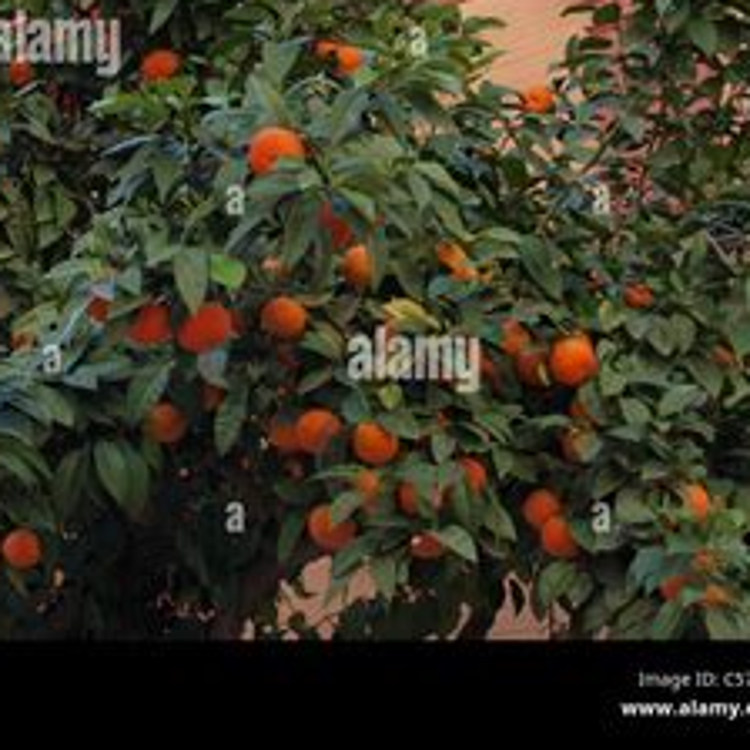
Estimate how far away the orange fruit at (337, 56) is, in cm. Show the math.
Endpoints: (314, 48), (365, 60)
Real size ~ 18.7 cm
Size in the image = sqrt((365 - 314)**2 + (60 - 48)**2) = 52 px
Focal length ~ 2160 px
Distance from the camera = focal length * real size / size in the image = 2160 * 18.7 / 52 = 776.8 cm
